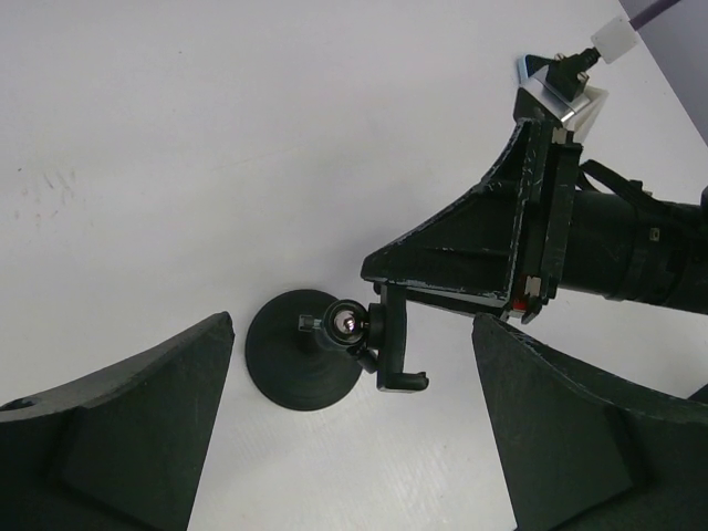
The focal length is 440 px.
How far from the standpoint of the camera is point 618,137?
1.955 ft

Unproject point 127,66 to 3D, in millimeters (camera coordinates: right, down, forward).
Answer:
(-233, -209, 436)

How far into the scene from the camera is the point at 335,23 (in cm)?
51.8

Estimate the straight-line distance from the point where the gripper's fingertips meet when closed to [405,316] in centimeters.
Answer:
10.1

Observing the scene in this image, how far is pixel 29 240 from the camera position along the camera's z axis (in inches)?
14.67

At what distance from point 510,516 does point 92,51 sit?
2.037ft

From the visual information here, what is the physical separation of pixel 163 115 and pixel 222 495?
0.361 m

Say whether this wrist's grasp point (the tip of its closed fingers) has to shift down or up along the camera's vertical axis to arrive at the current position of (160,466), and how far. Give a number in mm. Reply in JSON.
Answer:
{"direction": "down", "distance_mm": 26}

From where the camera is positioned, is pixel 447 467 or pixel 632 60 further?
pixel 632 60

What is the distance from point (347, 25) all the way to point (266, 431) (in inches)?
18.34

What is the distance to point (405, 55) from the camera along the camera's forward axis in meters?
0.533

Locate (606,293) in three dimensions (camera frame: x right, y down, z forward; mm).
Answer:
(132, 11, 229)

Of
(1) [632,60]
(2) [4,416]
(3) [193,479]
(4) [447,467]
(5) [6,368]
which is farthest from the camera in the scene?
(1) [632,60]

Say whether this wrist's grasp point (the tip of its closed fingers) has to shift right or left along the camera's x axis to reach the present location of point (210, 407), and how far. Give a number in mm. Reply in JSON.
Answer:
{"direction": "left", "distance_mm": 42}

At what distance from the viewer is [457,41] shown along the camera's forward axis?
562mm

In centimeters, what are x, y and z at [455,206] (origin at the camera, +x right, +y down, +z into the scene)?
(5.2, -3.5, 23.2)

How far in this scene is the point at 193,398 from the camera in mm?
114

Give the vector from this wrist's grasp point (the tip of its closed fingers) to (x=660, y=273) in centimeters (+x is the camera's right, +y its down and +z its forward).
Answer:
(15.2, -1.6, 6.4)

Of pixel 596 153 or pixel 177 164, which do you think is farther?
pixel 596 153

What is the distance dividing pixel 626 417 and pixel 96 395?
9.0 cm

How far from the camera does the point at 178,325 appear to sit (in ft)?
1.269

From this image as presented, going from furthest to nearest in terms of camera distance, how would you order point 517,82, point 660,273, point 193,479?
1. point 517,82
2. point 660,273
3. point 193,479

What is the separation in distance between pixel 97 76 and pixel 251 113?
0.495 feet

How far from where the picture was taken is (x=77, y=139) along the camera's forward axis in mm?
405

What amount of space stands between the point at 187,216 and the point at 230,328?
0.299 meters

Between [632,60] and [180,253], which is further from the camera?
[632,60]

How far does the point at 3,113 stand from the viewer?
1.291 ft
